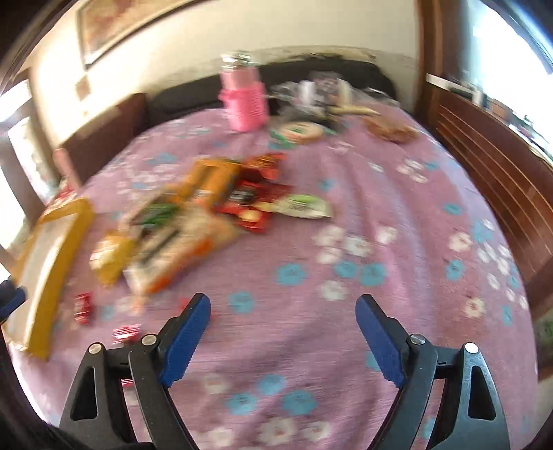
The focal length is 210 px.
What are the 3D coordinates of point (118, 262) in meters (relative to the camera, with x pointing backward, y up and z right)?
(-0.174, -0.026, -0.173)

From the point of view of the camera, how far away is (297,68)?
1.075 metres

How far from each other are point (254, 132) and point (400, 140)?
0.940ft

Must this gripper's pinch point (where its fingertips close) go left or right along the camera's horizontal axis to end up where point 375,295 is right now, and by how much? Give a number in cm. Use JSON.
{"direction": "right", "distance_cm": 7.6}

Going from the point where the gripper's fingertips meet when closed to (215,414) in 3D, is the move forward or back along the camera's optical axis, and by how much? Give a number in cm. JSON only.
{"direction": "back", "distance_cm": 2.1}

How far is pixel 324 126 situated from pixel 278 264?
316mm

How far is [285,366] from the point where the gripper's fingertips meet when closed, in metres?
0.055

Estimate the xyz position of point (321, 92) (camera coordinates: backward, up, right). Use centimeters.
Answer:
(-33.8, 28.2, 7.6)

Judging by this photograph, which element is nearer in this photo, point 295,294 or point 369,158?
point 295,294

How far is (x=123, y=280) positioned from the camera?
19.5cm

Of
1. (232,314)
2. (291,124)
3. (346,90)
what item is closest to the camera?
(232,314)

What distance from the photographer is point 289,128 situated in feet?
1.187

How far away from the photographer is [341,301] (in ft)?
0.527

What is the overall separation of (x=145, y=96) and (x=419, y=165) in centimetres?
207.0

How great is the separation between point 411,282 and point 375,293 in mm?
35

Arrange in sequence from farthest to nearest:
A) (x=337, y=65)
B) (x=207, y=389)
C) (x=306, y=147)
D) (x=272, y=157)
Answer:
(x=337, y=65)
(x=306, y=147)
(x=272, y=157)
(x=207, y=389)

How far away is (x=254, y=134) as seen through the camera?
0.387 meters

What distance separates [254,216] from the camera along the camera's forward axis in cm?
22.3

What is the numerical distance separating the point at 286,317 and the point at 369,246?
101mm

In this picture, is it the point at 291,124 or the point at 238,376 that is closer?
the point at 238,376

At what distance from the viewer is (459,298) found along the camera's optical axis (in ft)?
0.446

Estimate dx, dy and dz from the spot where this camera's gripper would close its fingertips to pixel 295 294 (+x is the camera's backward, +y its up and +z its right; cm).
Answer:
(-4.2, -1.0, 1.0)

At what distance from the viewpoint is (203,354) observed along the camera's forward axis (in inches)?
5.59

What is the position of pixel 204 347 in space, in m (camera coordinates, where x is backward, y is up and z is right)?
(-0.146, -0.087, -0.062)

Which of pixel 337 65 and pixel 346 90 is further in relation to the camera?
pixel 337 65

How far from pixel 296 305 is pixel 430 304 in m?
0.116

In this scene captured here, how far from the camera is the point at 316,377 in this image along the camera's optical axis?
4.90 inches
